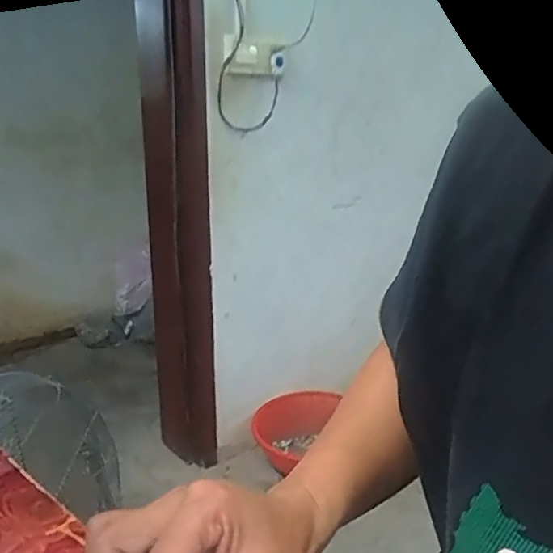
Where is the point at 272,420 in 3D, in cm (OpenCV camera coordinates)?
(-1.4, 44.5, 179.1)

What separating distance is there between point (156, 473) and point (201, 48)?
123.1 cm

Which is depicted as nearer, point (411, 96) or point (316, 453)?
point (316, 453)

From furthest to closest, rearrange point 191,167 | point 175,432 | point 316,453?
point 175,432 > point 191,167 > point 316,453

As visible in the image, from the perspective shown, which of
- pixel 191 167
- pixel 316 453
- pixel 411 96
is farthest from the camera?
pixel 411 96

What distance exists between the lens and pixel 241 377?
5.633ft

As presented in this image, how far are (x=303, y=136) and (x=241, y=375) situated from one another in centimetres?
71.5

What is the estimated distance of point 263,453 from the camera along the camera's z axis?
1806mm

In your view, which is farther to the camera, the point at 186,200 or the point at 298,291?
the point at 298,291

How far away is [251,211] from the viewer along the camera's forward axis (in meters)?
1.568

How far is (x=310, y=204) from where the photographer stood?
1.738 m

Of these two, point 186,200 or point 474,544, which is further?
point 186,200

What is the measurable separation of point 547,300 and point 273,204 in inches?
55.68

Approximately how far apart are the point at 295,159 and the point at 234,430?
0.826 metres

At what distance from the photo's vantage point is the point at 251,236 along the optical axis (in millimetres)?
1602

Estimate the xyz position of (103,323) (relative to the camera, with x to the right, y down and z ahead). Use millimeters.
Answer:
(-844, 230, 2809)

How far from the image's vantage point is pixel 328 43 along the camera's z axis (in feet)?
5.047

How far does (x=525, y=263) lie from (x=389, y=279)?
1821 mm

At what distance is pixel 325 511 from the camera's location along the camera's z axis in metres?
0.326

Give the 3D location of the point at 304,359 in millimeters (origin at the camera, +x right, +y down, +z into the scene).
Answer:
(91, 270, 1877)

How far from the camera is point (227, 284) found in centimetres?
157.8

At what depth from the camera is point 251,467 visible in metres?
1.804

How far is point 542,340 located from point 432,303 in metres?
0.070
